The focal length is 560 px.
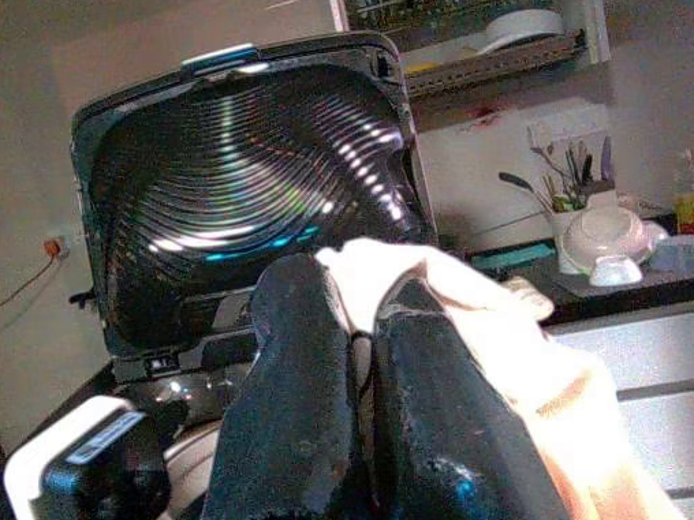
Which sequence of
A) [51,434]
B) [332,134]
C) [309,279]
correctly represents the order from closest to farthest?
[309,279]
[51,434]
[332,134]

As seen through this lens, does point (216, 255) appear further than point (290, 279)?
Yes

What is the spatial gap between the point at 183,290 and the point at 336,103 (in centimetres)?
32.2

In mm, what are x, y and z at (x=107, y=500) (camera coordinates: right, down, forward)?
(-78, 78, 174)

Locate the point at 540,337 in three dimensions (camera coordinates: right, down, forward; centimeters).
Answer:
(3.7, 1.5, 11.1)

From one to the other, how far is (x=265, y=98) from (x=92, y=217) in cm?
29.4

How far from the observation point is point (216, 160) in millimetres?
696

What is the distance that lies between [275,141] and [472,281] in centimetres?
60.5

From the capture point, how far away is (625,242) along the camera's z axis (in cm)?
116.1

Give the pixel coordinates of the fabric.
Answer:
(481, 317)

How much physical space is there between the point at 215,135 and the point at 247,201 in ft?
0.301

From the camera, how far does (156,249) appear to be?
0.729 m

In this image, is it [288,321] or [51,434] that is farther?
[51,434]

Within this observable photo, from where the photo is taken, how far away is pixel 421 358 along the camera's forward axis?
70mm

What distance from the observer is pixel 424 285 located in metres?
0.091

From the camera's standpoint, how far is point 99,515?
0.560 feet

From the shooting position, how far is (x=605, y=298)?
1059 mm

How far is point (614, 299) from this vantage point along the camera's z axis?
1054mm
